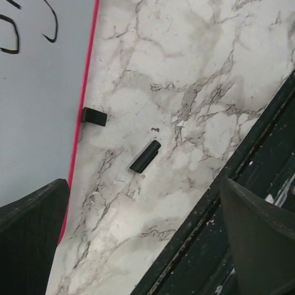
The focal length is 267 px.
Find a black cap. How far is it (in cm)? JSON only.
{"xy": [145, 156], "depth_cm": 28.4}
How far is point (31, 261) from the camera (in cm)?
10.3
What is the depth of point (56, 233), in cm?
12.8
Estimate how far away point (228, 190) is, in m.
0.135
